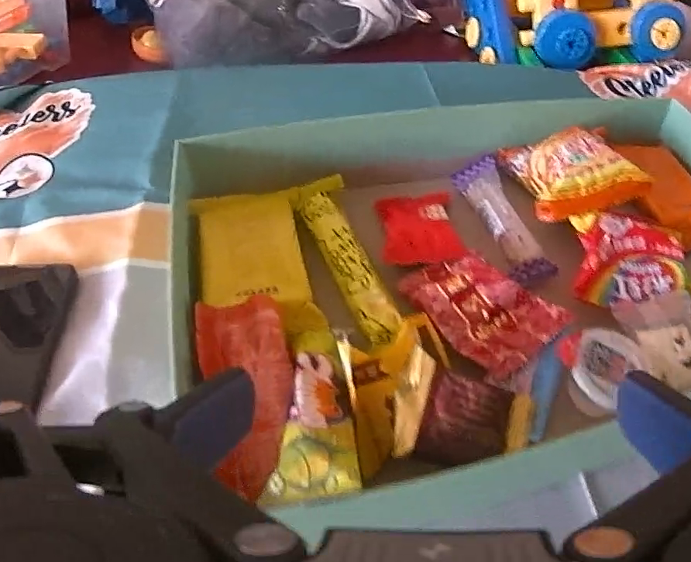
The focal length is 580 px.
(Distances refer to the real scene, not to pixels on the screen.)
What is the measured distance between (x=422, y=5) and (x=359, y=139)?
0.394m

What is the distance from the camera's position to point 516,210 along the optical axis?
37.8 centimetres

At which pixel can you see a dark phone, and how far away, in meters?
[5, 348], 0.302 meters

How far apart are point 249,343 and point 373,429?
7.6cm

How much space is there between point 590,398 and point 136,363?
0.236 m

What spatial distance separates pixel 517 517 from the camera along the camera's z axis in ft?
0.809

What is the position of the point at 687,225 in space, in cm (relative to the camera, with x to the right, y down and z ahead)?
(23.3, -3.5, 34.5)

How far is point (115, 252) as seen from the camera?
14.07 inches

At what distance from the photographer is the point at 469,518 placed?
247mm

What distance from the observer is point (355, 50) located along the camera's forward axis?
644 mm

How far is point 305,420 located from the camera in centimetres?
23.1

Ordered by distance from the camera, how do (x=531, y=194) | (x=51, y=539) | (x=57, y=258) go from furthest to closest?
(x=531, y=194) > (x=57, y=258) > (x=51, y=539)

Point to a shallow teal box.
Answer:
(582, 119)

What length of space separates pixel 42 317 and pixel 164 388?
0.318 feet

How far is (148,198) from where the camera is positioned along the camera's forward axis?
390 millimetres

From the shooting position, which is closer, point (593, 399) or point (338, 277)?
point (593, 399)

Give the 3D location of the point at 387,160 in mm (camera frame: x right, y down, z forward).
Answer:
(28, -82, 387)

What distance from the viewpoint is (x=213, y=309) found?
0.294m

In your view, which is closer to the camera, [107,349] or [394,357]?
[394,357]
